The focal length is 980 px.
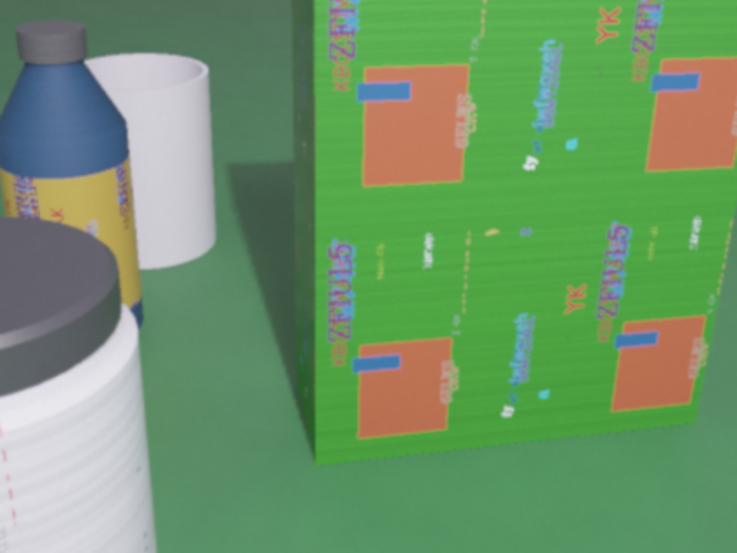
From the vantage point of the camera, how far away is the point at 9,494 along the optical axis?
0.22 m

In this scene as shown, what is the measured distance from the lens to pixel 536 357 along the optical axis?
1.338ft

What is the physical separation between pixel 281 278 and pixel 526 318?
0.20 meters

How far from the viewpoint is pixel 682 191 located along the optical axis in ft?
1.26

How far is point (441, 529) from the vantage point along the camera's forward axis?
379 millimetres

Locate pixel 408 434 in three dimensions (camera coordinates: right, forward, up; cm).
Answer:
(1.7, 41.3, -6.6)

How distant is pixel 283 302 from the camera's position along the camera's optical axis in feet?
1.76

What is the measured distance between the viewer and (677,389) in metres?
0.43

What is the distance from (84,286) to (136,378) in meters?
0.03

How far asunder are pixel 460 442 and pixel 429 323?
0.204 ft

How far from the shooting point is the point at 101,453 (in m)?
0.23

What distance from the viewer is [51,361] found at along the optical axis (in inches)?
8.42

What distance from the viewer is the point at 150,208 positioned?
1.815 feet

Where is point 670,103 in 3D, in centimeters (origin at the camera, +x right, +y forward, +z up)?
(11.5, 36.6, 6.6)

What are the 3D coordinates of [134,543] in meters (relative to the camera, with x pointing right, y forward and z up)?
(-0.059, 0.253, -0.067)
